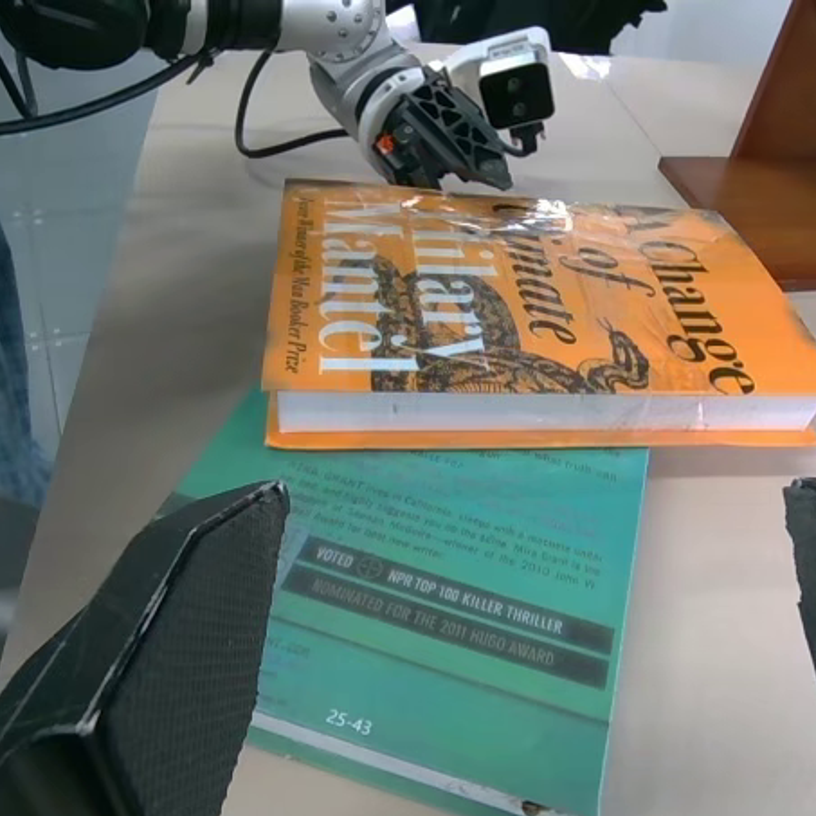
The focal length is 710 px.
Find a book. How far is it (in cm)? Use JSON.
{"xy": [445, 631], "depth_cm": 24.0}
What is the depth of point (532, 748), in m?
0.216
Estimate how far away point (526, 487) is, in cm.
29.0
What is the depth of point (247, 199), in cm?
48.4
